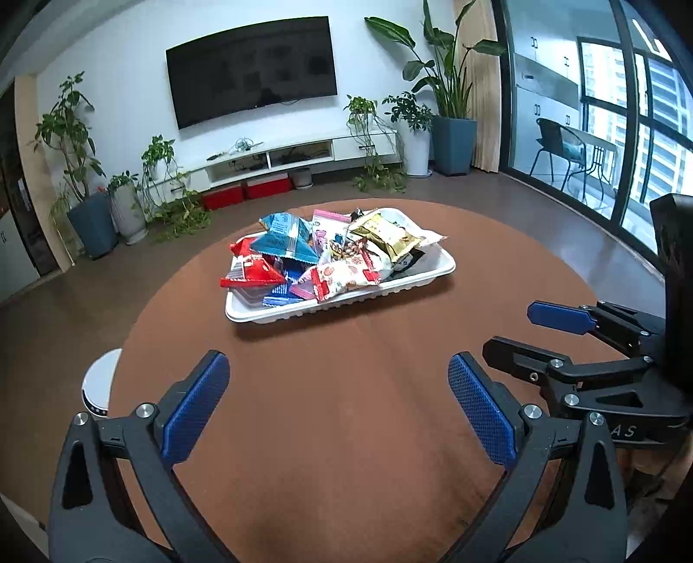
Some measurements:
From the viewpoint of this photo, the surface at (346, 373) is 25 cm away.
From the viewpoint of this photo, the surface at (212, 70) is 140 cm away.
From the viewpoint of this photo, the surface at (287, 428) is 21 cm away.
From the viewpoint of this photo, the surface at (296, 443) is 20 cm away.
